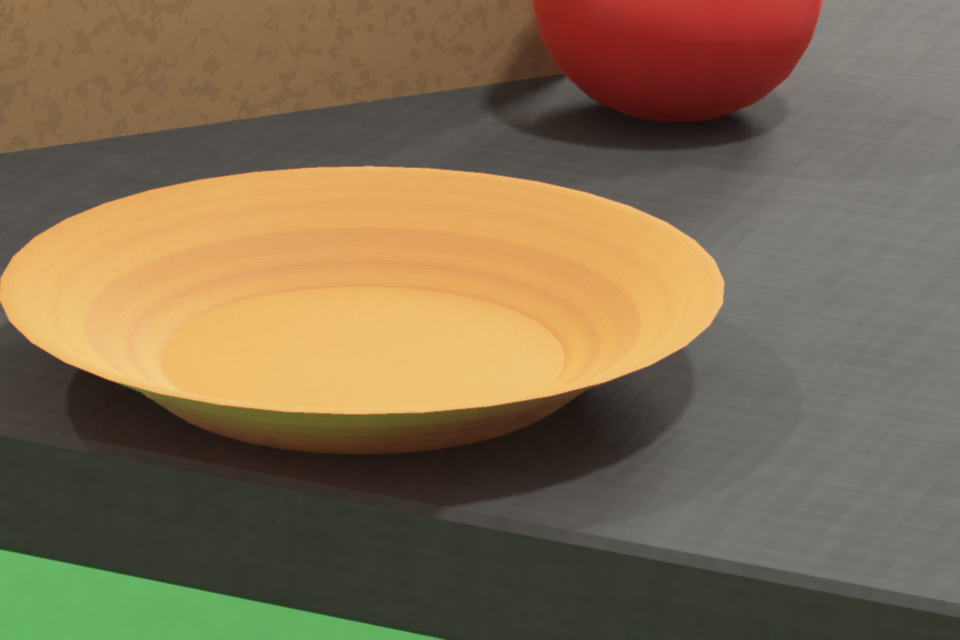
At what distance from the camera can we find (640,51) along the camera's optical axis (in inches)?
40.24

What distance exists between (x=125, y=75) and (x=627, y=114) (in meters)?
0.134

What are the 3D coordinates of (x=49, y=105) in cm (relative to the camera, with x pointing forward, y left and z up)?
(102.9, 11.2, 5.6)

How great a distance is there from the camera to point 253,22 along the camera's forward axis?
104.9 cm

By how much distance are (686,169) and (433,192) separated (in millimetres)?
102

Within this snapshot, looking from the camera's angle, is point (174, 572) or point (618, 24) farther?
point (618, 24)

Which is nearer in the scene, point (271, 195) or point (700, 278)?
point (700, 278)

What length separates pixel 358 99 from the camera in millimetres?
1071

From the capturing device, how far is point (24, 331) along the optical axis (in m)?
0.842

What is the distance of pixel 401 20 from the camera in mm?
1069

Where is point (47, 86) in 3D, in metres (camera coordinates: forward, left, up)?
(1.027, 0.113, 0.061)

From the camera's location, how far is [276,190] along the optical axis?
0.940 meters

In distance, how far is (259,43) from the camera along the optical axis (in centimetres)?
105.2

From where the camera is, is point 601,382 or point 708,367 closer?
point 601,382

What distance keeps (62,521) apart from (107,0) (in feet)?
0.713

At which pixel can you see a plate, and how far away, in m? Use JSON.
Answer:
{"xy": [362, 302], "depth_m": 0.912}

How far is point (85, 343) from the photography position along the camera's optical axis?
0.859 metres

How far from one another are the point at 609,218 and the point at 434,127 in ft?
0.461
